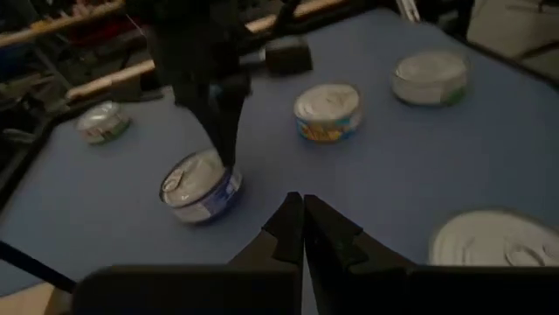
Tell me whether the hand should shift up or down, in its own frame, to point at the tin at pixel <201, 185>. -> You'd move down.
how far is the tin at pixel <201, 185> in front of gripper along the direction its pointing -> 6.4 in more.
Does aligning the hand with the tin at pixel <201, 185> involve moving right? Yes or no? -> No.
